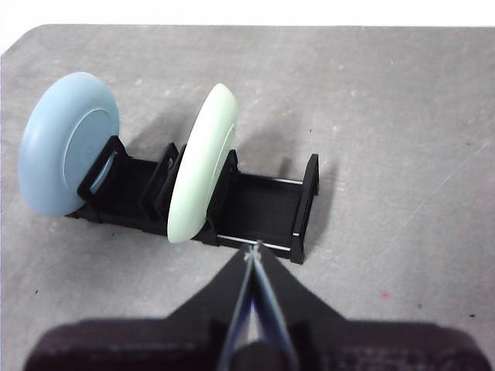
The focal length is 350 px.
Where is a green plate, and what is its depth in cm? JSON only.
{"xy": [199, 164], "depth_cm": 33.0}
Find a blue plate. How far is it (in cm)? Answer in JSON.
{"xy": [67, 144], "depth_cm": 43.3}
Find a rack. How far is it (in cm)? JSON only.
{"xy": [264, 206], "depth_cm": 49.3}
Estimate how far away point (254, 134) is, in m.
0.58
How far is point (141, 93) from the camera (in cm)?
69.2
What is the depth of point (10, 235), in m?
0.54
